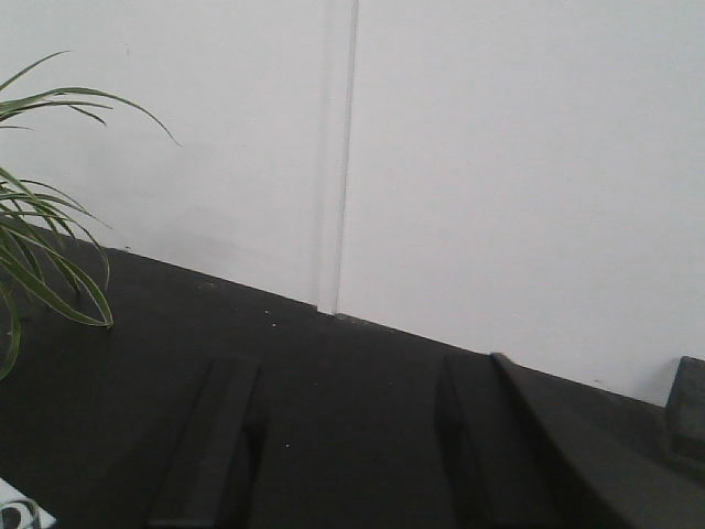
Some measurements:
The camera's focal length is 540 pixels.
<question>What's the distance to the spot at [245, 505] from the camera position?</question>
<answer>~91 millimeters</answer>
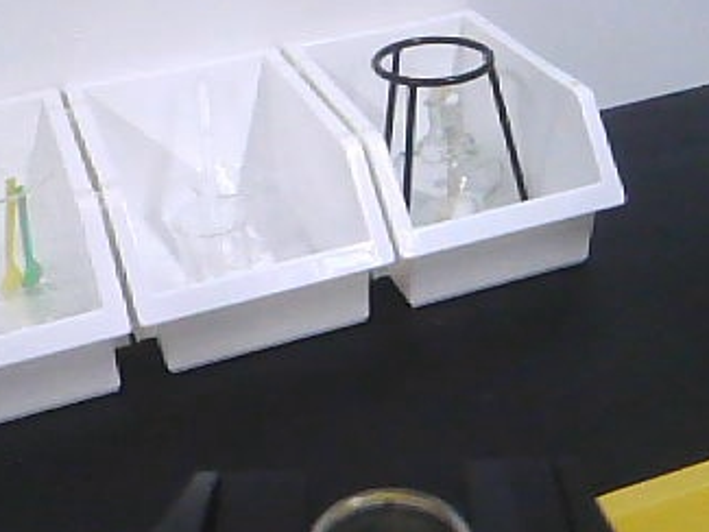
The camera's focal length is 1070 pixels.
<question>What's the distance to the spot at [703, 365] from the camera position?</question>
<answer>~621 millimeters</answer>
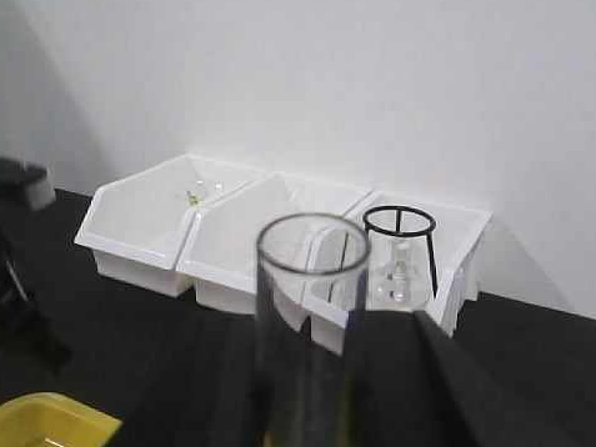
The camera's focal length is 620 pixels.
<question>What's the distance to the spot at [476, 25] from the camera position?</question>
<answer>~708 millimeters</answer>
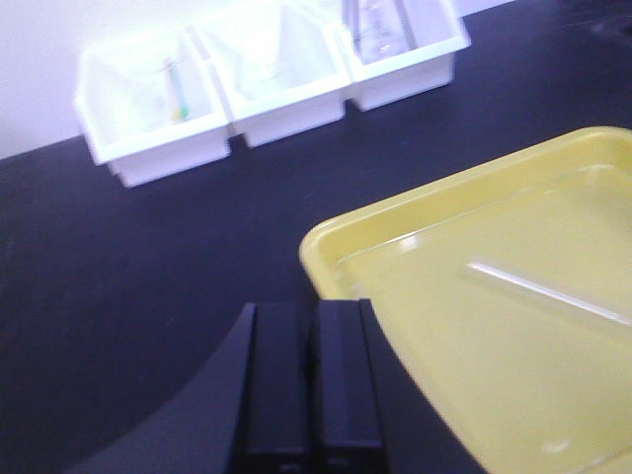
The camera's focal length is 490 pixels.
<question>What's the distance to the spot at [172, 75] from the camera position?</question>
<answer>~637 millimeters</answer>
